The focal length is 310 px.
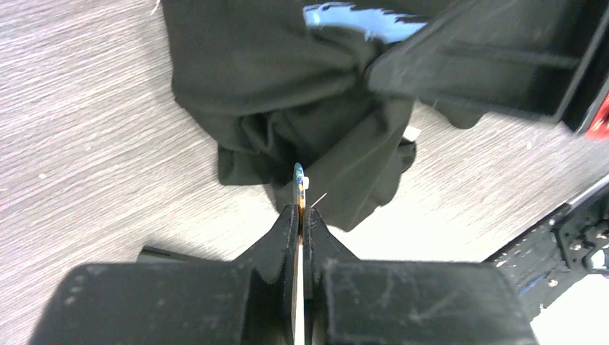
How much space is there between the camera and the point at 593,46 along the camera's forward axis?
0.11m

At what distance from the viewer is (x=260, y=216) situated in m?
0.28

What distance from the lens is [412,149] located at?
0.29 metres

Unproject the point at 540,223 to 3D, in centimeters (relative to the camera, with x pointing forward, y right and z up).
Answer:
(39.2, 30.2, -6.5)

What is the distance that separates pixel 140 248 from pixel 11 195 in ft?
0.31

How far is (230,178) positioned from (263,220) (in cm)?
5.1

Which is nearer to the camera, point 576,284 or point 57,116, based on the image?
point 57,116

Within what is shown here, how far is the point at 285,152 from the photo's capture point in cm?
24.9

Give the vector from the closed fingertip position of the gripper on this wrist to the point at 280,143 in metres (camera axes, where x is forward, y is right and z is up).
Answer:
(0.097, -0.016, 0.042)

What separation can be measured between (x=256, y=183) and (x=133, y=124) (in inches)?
4.21

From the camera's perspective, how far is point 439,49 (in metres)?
0.13

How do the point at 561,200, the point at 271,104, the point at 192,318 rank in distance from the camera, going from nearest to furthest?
the point at 192,318 < the point at 271,104 < the point at 561,200

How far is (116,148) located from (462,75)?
24.1cm

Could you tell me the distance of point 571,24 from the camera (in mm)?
115

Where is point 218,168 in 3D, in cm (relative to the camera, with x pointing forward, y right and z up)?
(25.9, -7.2, 0.4)

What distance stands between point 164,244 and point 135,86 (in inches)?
5.08

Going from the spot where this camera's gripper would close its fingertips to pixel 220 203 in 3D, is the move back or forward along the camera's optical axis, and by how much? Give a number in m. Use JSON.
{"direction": "forward", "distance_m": 0.119}

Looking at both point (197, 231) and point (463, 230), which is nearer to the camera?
point (197, 231)

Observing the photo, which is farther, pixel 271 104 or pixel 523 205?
pixel 523 205

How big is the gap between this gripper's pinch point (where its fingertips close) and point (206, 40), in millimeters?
144

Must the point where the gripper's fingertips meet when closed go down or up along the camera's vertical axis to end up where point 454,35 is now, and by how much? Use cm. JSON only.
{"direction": "up", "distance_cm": 7.6}

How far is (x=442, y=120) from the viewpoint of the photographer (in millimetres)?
331

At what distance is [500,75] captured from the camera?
0.427ft

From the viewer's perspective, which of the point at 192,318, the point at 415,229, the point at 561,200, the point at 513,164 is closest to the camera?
the point at 192,318

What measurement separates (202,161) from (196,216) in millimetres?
47

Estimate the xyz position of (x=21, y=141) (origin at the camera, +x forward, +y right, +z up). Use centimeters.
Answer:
(22.2, -20.4, 2.3)

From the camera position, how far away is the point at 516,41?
0.403 feet
